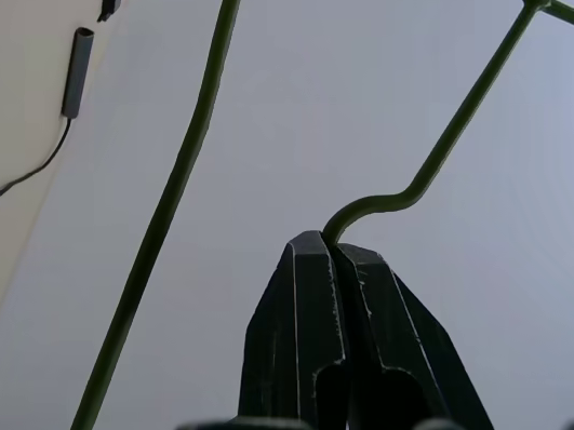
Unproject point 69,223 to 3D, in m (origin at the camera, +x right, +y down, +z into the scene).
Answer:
(-0.312, 0.012, 0.613)

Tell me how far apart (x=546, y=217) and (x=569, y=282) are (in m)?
0.120

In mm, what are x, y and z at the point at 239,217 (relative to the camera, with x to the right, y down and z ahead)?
(-70, 4, 638)

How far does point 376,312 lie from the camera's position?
0.066 meters

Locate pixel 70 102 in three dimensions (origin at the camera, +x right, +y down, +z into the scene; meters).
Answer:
(-0.283, -0.148, 0.560)

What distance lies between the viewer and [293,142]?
2.147ft

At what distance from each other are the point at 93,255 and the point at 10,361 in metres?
0.181

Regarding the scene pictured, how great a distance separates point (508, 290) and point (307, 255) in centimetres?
70.2

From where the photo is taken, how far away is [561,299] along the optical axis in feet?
2.290

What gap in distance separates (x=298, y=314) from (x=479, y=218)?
67.2 centimetres

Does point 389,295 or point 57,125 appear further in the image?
point 57,125

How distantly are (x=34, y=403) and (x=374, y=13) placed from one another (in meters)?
0.780

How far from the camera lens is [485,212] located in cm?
66.7

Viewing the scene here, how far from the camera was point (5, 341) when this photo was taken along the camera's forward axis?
585 millimetres

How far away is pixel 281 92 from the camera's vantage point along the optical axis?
65.7cm

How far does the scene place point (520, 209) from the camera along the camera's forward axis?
68.4 cm

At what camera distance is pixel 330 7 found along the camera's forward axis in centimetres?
67.8

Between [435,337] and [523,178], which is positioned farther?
[523,178]

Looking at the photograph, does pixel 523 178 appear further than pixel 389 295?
Yes

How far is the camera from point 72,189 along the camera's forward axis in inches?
24.20

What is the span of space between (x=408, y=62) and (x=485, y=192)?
24.7 centimetres
